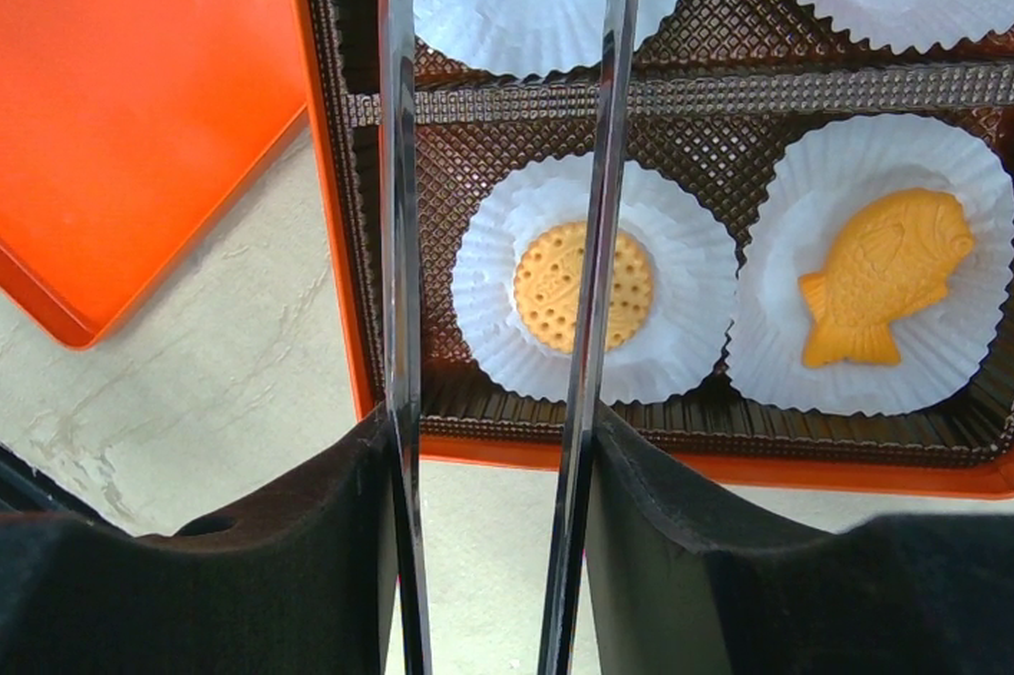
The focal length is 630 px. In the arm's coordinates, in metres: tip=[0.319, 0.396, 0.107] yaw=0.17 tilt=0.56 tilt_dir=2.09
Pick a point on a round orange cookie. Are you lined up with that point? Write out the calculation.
Round orange cookie: pixel (544, 280)
Where the gripper would land: (540, 305)
Offset right in the image ≈ 0.001 m
Offset up in the image ≈ 0.010 m
Image right, in the arm's axes = (cos(yaw), sin(yaw)) = (cos(0.17), sin(0.17)) = (0.986, 0.169)
Image up, in the arm's axes = (-sin(yaw), cos(yaw)) = (-0.169, 0.986)
Move = offset right × image right + offset up × image up = 0.001 × (0.986, 0.169) + 0.010 × (-0.169, 0.986) = (-0.001, 0.010) m
Target = tip + move = (0.319, 0.396) + (-0.001, 0.010) = (0.318, 0.406) m
Distance to move = √((-0.001)² + 0.010²) = 0.010 m
Lined up (within 0.02 m)? 0.010 < 0.02, so yes
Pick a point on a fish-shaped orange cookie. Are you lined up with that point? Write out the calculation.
Fish-shaped orange cookie: pixel (904, 244)
Where the gripper would land: (540, 305)
Offset right in the image ≈ 0.109 m
Offset up in the image ≈ 0.028 m
Image right, in the arm's axes = (cos(yaw), sin(yaw)) = (cos(0.17), sin(0.17)) = (0.986, 0.169)
Image up, in the arm's axes = (-sin(yaw), cos(yaw)) = (-0.169, 0.986)
Move = offset right × image right + offset up × image up = 0.109 × (0.986, 0.169) + 0.028 × (-0.169, 0.986) = (0.103, 0.046) m
Target = tip + move = (0.319, 0.396) + (0.103, 0.046) = (0.422, 0.442) m
Distance to move = √(0.103² + 0.046²) = 0.113 m
Lined up (within 0.02 m)? 0.113 ≥ 0.02, so no
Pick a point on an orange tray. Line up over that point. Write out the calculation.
Orange tray: pixel (92, 109)
Where the gripper would land: (540, 305)
Offset right in the image ≈ -0.176 m
Offset up in the image ≈ 0.066 m
Image right, in the arm's axes = (cos(yaw), sin(yaw)) = (cos(0.17), sin(0.17)) = (0.986, 0.169)
Image up, in the arm's axes = (-sin(yaw), cos(yaw)) = (-0.169, 0.986)
Move = offset right × image right + offset up × image up = -0.176 × (0.986, 0.169) + 0.066 × (-0.169, 0.986) = (-0.185, 0.035) m
Target = tip + move = (0.319, 0.396) + (-0.185, 0.035) = (0.134, 0.431) m
Distance to move = √((-0.185)² + 0.035²) = 0.188 m
Lined up before moving (within 0.02 m)? 0.188 ≥ 0.02, so no
